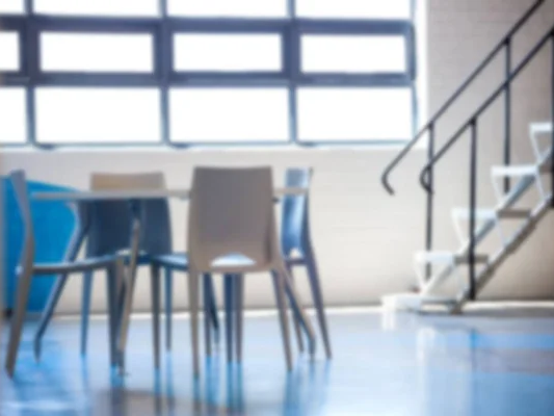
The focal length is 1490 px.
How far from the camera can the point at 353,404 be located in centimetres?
496

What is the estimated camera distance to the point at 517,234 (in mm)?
9712

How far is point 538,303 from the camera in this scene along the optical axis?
10723 millimetres

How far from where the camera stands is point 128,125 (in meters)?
10.8

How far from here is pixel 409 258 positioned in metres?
10.9

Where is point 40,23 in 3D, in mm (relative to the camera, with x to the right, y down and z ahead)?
(-1678, -1307, 10529)

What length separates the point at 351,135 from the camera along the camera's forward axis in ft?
36.4

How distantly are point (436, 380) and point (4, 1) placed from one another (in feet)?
19.1

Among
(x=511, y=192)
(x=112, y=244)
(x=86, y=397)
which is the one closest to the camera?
(x=86, y=397)

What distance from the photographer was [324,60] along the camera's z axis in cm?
1114

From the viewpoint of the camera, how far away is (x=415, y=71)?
11.1 meters

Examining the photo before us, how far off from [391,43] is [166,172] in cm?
202

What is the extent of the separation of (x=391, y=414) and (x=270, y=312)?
18.4 feet

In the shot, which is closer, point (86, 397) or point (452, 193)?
point (86, 397)

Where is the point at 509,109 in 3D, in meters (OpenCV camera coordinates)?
(1.61, -0.68, 10.26)

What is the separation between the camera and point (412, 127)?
11.1 m

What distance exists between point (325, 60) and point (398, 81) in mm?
566

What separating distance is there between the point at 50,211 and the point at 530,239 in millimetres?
3607

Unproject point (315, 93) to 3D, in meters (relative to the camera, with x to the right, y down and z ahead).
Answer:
(0.29, -0.86, 11.08)

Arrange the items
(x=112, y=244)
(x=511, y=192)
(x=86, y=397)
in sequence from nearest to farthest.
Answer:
1. (x=86, y=397)
2. (x=112, y=244)
3. (x=511, y=192)

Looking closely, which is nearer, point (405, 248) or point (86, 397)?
point (86, 397)

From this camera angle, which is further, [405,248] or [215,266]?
[405,248]

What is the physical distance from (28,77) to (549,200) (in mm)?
3749
